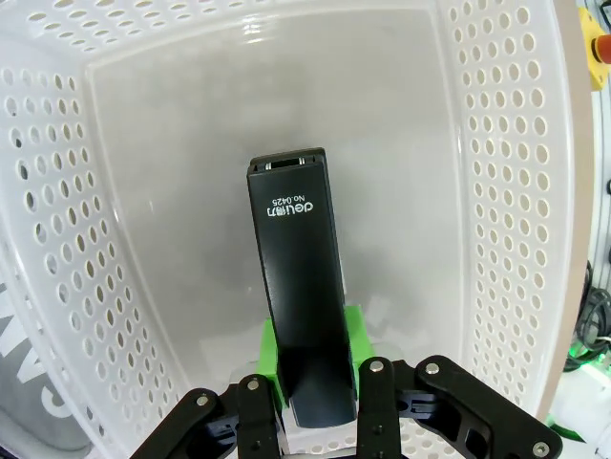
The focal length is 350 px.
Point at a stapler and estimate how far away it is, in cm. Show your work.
Location: (300, 287)
Opposite edges: (267, 295), (341, 285)
Size in the image = sqrt((341 - 267)^2 + (295 - 285)^2) = 75 px
Actual size: about 2.7 cm
Distance from the camera = focal length * actual size / size in the image = 350 * 2.7 / 75 = 12.6 cm
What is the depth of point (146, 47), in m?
0.136
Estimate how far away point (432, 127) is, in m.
0.170
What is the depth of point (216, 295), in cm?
17.8
